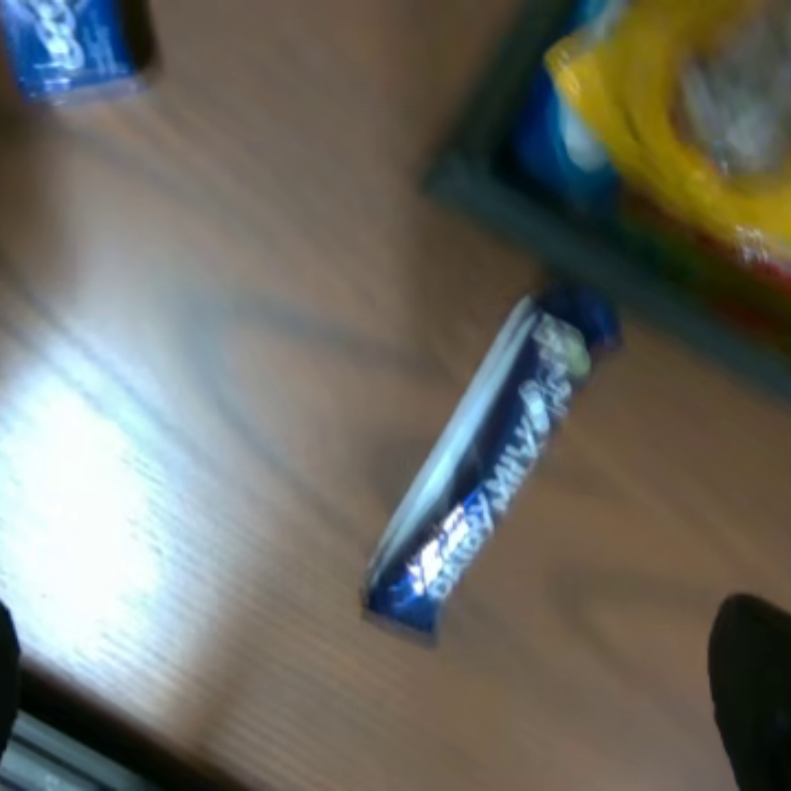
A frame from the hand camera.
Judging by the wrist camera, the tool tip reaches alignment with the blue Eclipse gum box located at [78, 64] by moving up.
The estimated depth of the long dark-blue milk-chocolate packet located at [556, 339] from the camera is 261 mm.
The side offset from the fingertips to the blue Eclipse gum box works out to 91 mm to the left.
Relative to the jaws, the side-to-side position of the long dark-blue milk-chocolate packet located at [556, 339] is 74 mm to the right.
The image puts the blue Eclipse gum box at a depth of 231 mm.
